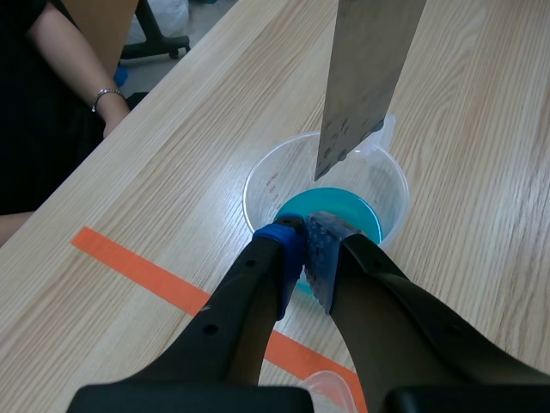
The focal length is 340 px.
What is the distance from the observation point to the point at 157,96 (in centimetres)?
39.8

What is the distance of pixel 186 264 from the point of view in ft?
0.921

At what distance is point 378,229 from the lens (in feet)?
0.746

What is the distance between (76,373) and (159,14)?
1804 millimetres

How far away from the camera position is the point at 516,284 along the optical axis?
0.237m

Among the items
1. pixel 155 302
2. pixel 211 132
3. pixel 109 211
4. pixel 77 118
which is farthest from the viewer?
pixel 77 118

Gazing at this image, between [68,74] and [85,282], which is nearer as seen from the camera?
[85,282]

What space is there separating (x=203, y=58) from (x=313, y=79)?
0.149 m

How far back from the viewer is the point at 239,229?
29.1 cm

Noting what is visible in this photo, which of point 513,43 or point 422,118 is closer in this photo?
point 422,118

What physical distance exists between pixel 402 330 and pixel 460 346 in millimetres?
13

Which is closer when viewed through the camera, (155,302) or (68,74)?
(155,302)

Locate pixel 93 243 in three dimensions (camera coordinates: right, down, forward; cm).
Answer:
(-16.7, 2.8, 30.4)

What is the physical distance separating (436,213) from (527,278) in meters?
0.076

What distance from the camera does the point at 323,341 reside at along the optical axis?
0.236 m

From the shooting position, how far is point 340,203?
0.822 feet

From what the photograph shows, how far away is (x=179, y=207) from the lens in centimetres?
31.2

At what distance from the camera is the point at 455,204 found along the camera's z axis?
27.5 centimetres

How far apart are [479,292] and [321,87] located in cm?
25.2

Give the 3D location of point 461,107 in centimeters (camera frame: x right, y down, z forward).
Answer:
(17.9, -10.2, 32.6)

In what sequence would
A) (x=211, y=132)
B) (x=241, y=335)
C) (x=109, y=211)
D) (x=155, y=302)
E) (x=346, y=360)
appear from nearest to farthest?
(x=241, y=335), (x=346, y=360), (x=155, y=302), (x=109, y=211), (x=211, y=132)

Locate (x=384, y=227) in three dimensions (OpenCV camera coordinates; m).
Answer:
(0.070, 0.009, 0.221)

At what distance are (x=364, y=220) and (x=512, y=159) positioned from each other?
15.9cm
